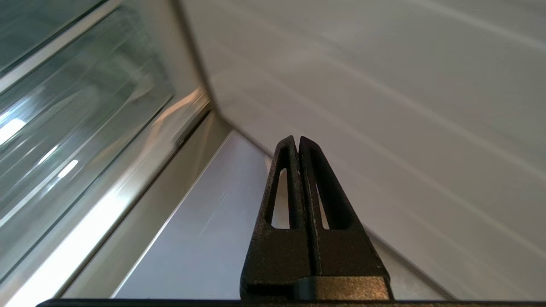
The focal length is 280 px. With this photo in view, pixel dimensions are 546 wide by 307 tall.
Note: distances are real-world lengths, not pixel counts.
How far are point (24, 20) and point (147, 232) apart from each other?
0.862ft

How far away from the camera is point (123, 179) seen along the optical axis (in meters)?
0.36

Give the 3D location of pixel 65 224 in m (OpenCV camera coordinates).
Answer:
(-0.249, 0.085, 0.327)

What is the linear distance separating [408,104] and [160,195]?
0.34 m

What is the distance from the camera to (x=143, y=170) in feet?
1.26

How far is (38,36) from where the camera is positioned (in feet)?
0.79

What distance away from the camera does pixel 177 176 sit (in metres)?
0.41

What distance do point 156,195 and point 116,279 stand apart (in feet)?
0.38

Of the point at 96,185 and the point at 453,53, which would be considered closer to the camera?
the point at 453,53

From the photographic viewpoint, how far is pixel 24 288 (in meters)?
0.30

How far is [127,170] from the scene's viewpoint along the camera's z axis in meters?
0.37

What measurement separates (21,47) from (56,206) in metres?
0.19

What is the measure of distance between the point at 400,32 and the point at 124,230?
391mm

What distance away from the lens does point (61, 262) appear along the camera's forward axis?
32.0 centimetres

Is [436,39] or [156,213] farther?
[156,213]

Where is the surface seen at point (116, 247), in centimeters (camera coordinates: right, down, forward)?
(-20.8, 12.4, 36.1)

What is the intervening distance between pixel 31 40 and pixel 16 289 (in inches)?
10.29

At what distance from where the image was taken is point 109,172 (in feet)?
1.18

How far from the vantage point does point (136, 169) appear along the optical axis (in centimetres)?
37.5

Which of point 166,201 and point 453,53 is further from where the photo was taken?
point 166,201

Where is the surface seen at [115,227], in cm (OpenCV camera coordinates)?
(-21.5, 10.1, 37.2)
